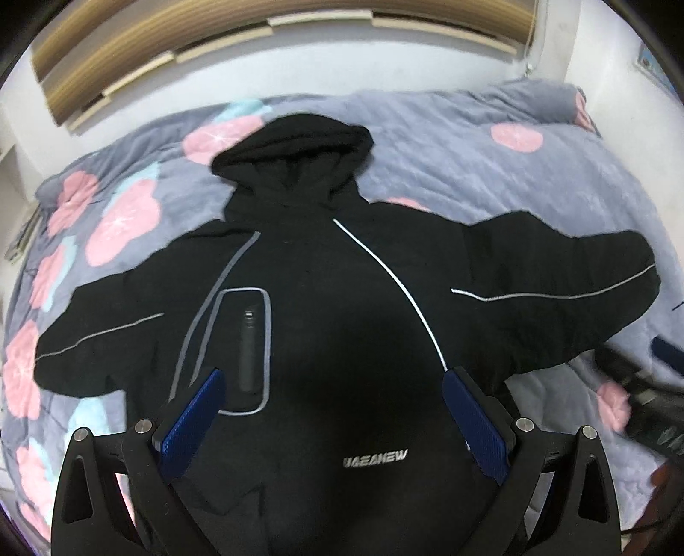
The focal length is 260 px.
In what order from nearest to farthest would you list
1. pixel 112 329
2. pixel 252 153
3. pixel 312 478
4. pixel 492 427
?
pixel 492 427 < pixel 312 478 < pixel 112 329 < pixel 252 153

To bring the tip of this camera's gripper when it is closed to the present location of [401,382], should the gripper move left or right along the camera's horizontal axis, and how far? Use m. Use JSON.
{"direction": "right", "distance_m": 0.074}

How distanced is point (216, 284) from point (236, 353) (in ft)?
0.348

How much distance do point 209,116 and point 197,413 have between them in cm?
73.9

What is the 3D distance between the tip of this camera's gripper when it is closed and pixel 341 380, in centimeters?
16.8

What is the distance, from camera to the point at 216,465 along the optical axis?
0.777 ft

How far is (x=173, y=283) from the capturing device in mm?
348

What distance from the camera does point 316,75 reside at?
1.680 feet

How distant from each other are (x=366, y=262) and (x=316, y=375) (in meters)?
0.161

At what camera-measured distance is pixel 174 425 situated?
0.067m

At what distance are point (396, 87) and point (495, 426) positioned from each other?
785mm

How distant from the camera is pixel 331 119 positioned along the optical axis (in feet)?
1.371

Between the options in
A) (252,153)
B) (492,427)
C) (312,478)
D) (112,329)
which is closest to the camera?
(492,427)

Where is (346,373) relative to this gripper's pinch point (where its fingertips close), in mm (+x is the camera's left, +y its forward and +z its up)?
(-11, 159, -58)

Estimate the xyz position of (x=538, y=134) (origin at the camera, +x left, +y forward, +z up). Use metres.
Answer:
(-0.430, 0.361, 0.335)

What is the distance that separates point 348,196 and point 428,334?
24.2 centimetres

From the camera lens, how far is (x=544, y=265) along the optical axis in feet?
0.951

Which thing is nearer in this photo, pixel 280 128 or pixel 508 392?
pixel 508 392

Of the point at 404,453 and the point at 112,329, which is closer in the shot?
the point at 404,453

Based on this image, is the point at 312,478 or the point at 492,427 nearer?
the point at 492,427

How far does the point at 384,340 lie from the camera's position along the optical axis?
11.96 inches

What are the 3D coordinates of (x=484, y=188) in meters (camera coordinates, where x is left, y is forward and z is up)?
(-0.263, 0.391, 0.184)

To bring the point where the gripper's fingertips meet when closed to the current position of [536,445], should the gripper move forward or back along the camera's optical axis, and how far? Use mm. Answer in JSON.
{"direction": "back", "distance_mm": 78}

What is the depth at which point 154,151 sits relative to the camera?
1.707 ft

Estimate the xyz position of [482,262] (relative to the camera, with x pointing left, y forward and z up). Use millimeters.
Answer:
(-202, 326, 41)

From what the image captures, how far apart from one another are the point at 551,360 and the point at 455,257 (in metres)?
0.204

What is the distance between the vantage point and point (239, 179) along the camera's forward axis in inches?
16.22
